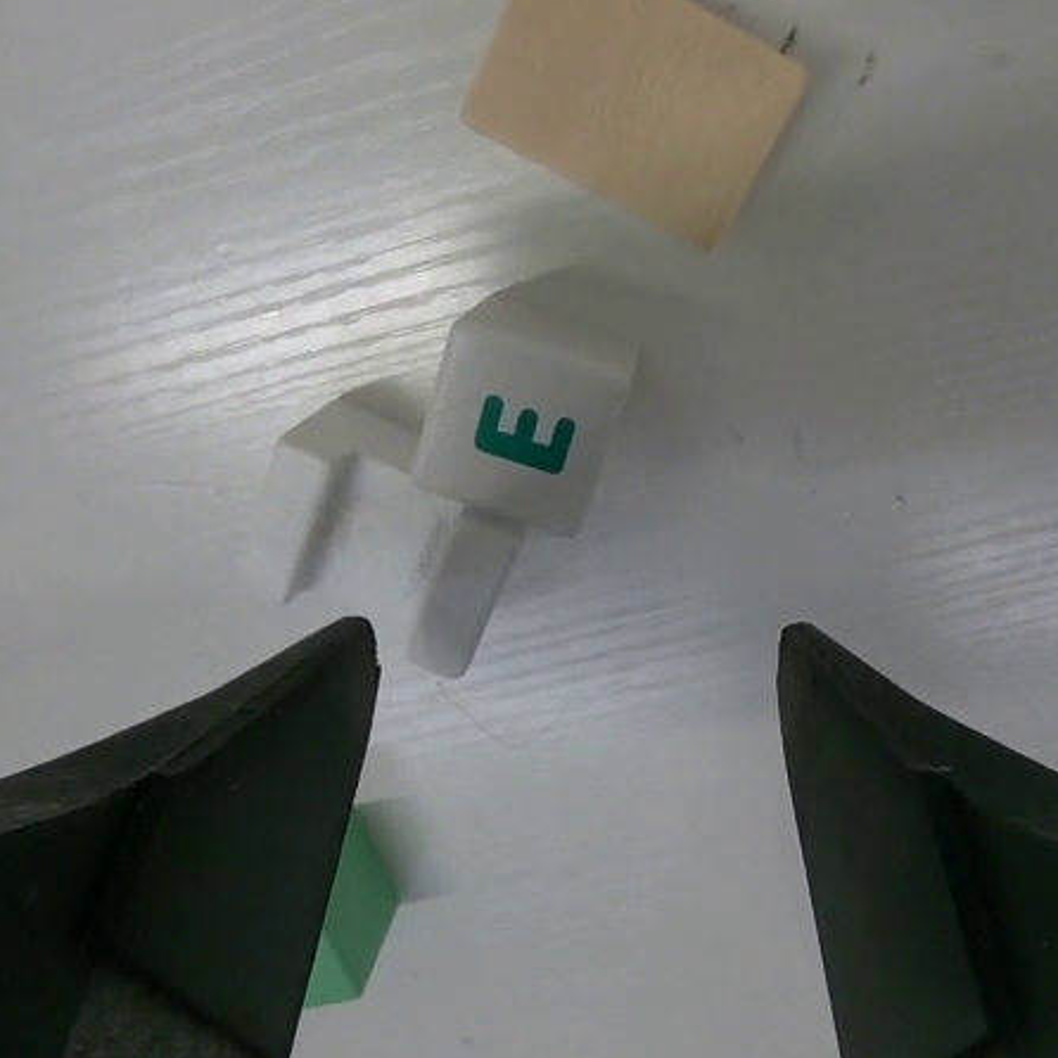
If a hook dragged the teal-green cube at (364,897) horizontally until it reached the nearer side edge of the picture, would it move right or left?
left
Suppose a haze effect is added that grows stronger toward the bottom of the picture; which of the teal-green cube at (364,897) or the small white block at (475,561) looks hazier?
the teal-green cube
